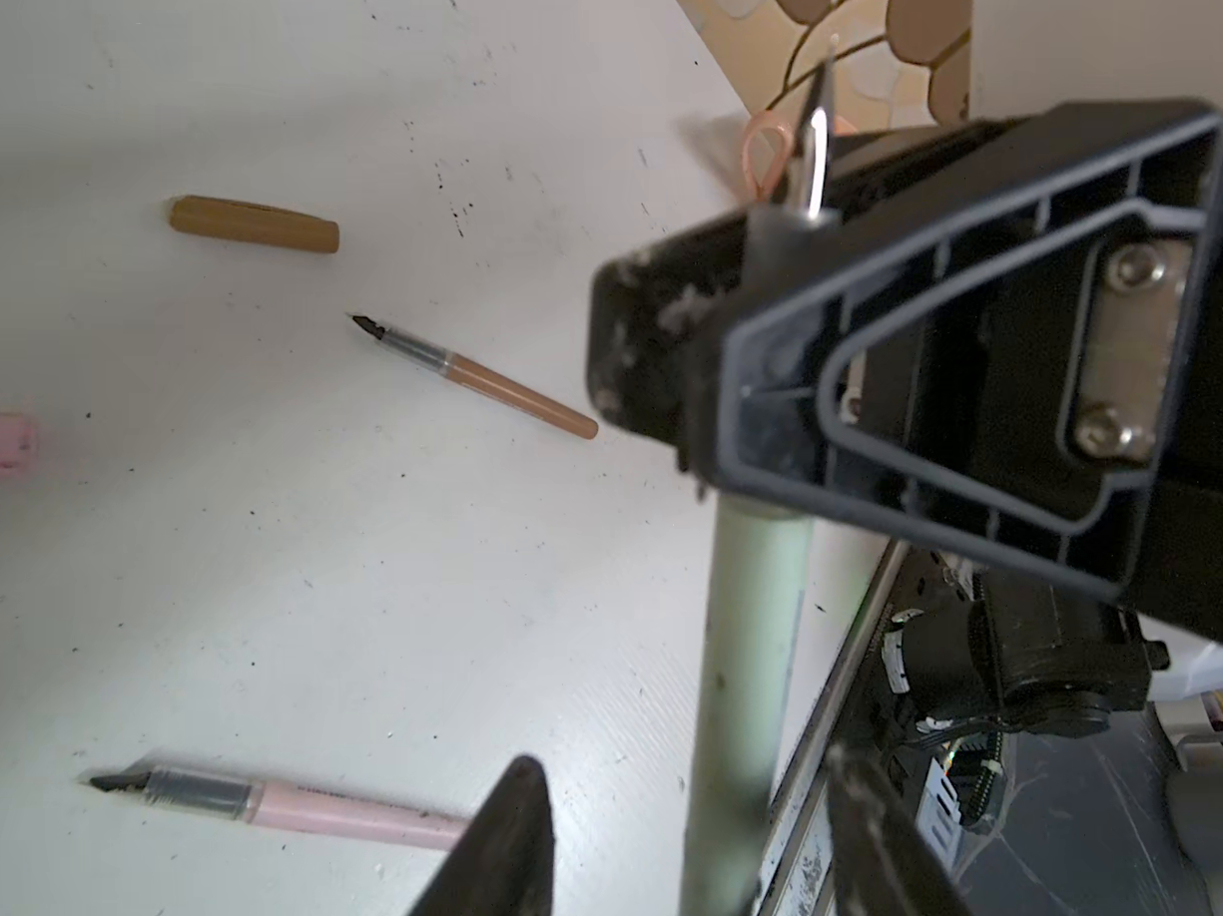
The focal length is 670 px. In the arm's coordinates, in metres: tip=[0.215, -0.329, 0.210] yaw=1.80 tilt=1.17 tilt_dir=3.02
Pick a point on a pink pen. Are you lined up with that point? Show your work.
Pink pen: pixel (278, 797)
Spot straight below the gripper: (691, 800)
Gap right in the image ≈ -0.017 m
Gap up in the image ≈ 0.013 m
Image right, in the arm's axes = (cos(yaw), sin(yaw)) = (cos(1.80), sin(1.80)) = (-0.227, 0.974)
Image up, in the arm's axes = (-sin(yaw), cos(yaw)) = (-0.974, -0.227)
Move = gap right × image right + gap up × image up = -0.017 × (-0.227, 0.974) + 0.013 × (-0.974, -0.227) = (-0.009, -0.020) m
Goal = tip + move = (0.215, -0.329) + (-0.009, -0.020) = (0.206, -0.349) m
Length of the move = √((-0.009)² + (-0.020)²) = 0.022 m
Lined up (within 0.02 m)? 0.022 ≥ 0.02, so no
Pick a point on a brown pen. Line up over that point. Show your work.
Brown pen: pixel (475, 378)
Spot straight below the gripper: (691, 800)
Gap right in the image ≈ 0.015 m (as if seen from straight overhead; perspective puts the point's pixel left of the landing spot)
Gap up in the image ≈ 0.176 m
Image right, in the arm's axes = (cos(yaw), sin(yaw)) = (cos(1.80), sin(1.80)) = (-0.227, 0.974)
Image up, in the arm's axes = (-sin(yaw), cos(yaw)) = (-0.974, -0.227)
Move = gap right × image right + gap up × image up = 0.015 × (-0.227, 0.974) + 0.176 × (-0.974, -0.227) = (-0.175, -0.025) m
Goal = tip + move = (0.215, -0.329) + (-0.175, -0.025) = (0.040, -0.354) m
Length of the move = √((-0.175)² + (-0.025)²) = 0.177 m
Already lined up (within 0.02 m)? 0.177 ≥ 0.02, so no
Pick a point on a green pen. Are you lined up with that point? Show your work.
Green pen: pixel (736, 647)
Spot straight below the gripper: (691, 800)
Gap right in the image ≈ -0.011 m (as if seen from straight overhead; perspective puts the point's pixel right of the landing spot)
Gap up in the image ≈ 0.013 m
Image right, in the arm's axes = (cos(yaw), sin(yaw)) = (cos(1.80), sin(1.80)) = (-0.227, 0.974)
Image up, in the arm's axes = (-sin(yaw), cos(yaw)) = (-0.974, -0.227)
Move = gap right × image right + gap up × image up = -0.011 × (-0.227, 0.974) + 0.013 × (-0.974, -0.227) = (-0.010, -0.014) m
Goal = tip + move = (0.215, -0.329) + (-0.010, -0.014) = (0.205, -0.343) m
Length of the move = √((-0.010)² + (-0.014)²) = 0.017 m
Lined up (within 0.02 m)? 0.017 < 0.02, so yes
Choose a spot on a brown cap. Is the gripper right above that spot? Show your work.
Brown cap: pixel (254, 225)
Spot straight below the gripper: (691, 800)
Gap right in the image ≈ -0.086 m
Gap up in the image ≈ 0.201 m
Image right, in the arm's axes = (cos(yaw), sin(yaw)) = (cos(1.80), sin(1.80)) = (-0.227, 0.974)
Image up, in the arm's axes = (-sin(yaw), cos(yaw)) = (-0.974, -0.227)
Move = gap right × image right + gap up × image up = -0.086 × (-0.227, 0.974) + 0.201 × (-0.974, -0.227) = (-0.176, -0.129) m
Goal = tip + move = (0.215, -0.329) + (-0.176, -0.129) = (0.039, -0.458) m
Length of the move = √((-0.176)² + (-0.129)²) = 0.218 m
Lined up (within 0.02 m)? 0.218 ≥ 0.02, so no
